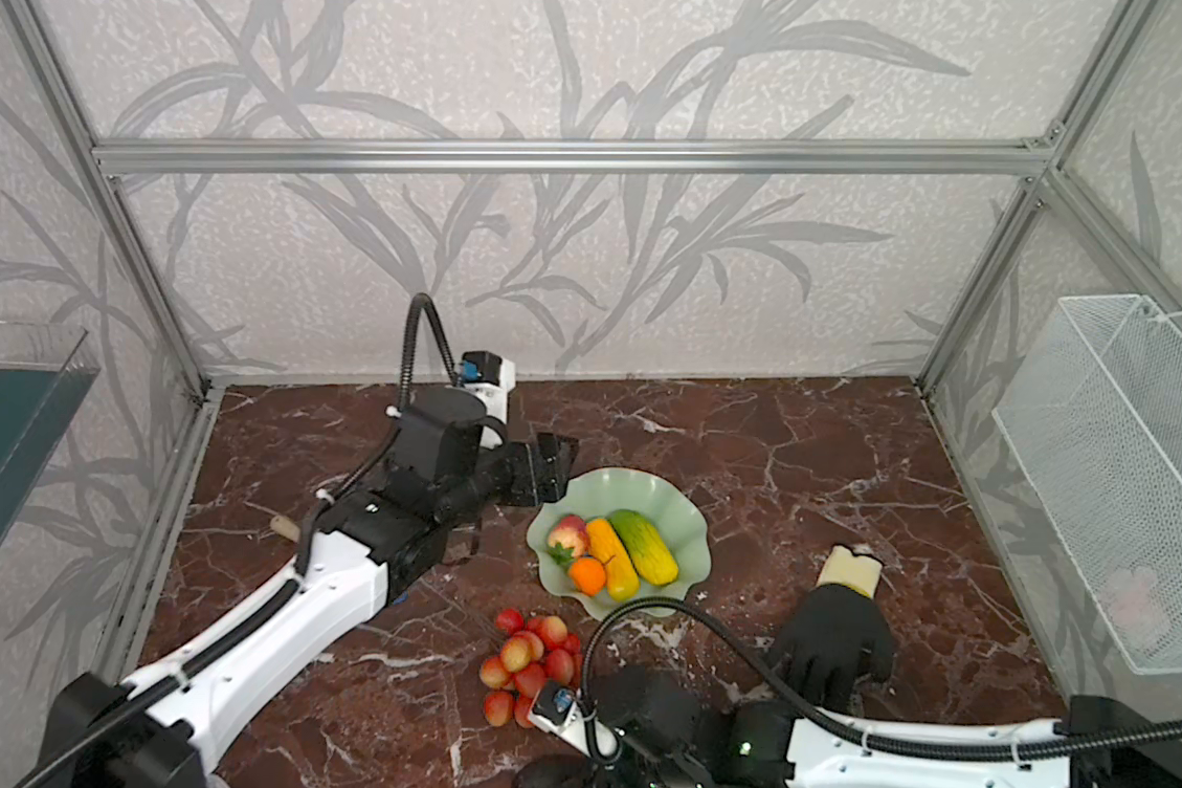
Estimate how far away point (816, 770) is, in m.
0.55
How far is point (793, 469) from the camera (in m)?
1.13
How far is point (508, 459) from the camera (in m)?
0.72
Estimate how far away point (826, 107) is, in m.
0.94
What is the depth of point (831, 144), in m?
0.98
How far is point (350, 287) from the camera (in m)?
1.14
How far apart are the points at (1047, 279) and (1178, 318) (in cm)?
25.5
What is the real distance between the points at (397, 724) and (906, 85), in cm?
96.5
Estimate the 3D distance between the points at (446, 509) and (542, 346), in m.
0.63
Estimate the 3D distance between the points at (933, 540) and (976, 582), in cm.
7.4
